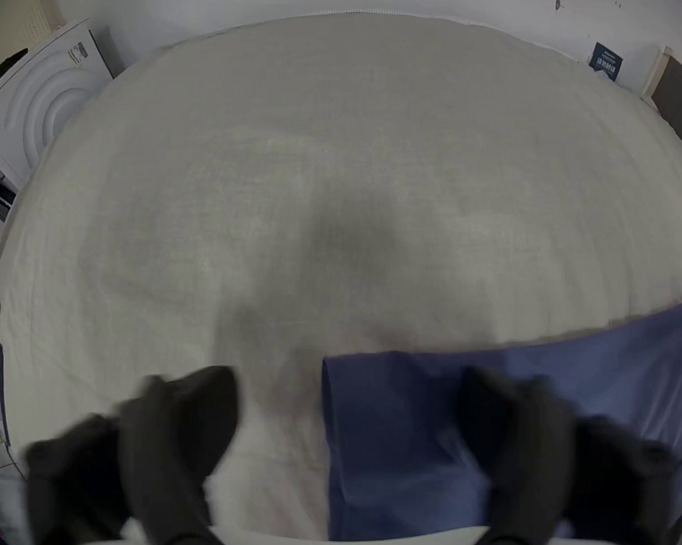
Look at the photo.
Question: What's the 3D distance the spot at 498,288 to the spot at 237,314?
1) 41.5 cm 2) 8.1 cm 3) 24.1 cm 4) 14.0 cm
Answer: 4)

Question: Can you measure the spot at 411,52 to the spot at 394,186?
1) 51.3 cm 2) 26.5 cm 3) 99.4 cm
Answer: 2)

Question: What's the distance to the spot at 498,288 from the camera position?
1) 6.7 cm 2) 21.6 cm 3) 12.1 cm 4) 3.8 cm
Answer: 3)

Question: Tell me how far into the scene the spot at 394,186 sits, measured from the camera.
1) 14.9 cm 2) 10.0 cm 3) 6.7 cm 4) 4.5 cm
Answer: 1)

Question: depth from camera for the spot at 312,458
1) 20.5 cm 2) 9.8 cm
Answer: 2)

